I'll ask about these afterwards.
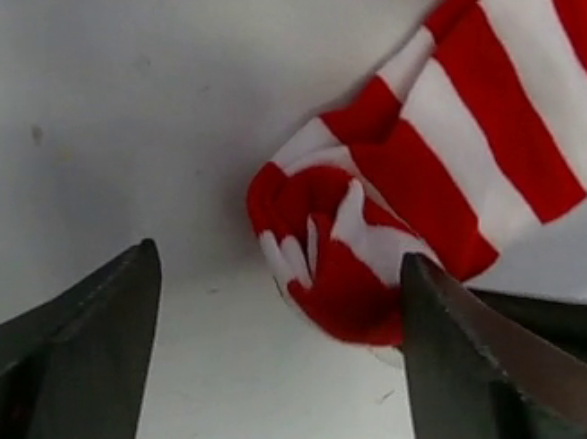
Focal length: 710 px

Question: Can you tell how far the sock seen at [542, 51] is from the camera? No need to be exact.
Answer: Approximately 17 cm.

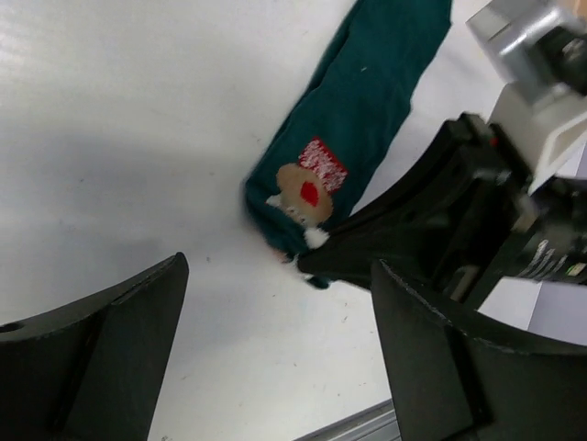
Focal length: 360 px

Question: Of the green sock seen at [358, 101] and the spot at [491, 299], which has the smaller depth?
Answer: The green sock seen at [358, 101].

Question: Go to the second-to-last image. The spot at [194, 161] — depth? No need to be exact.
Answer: Approximately 15 cm.

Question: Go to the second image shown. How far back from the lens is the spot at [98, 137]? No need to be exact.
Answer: Approximately 16 cm.

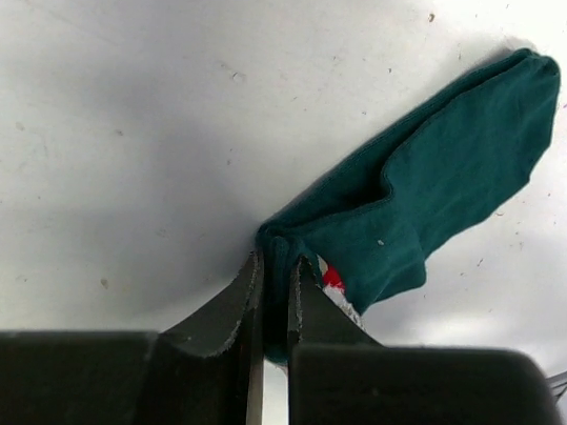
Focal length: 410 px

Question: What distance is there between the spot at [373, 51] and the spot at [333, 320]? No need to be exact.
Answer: Approximately 10 cm.

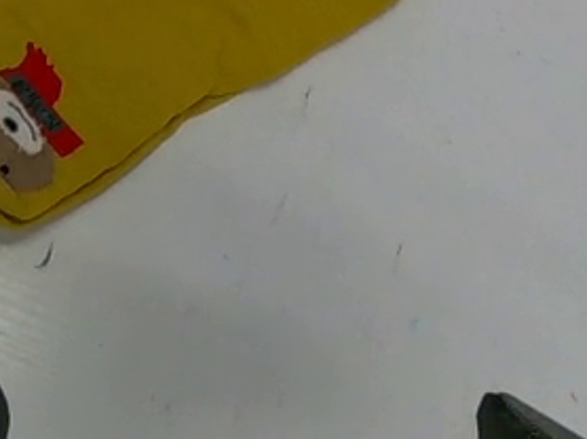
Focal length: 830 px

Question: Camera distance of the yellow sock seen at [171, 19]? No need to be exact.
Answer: Approximately 37 cm.

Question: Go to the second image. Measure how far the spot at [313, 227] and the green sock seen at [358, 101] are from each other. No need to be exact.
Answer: Approximately 9 cm.

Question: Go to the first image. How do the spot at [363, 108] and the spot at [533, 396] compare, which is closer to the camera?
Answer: The spot at [533, 396].

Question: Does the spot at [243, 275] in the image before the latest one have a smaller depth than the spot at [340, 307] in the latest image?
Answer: Yes.

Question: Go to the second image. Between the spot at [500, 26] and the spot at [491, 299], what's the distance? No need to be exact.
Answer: Approximately 47 cm.

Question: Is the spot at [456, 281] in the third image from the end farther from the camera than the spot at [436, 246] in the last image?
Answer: No.

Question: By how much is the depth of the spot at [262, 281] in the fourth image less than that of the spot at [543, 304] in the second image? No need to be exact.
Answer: 32 cm.

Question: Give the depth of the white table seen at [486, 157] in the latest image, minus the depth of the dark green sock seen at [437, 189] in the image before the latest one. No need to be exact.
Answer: 25 cm.

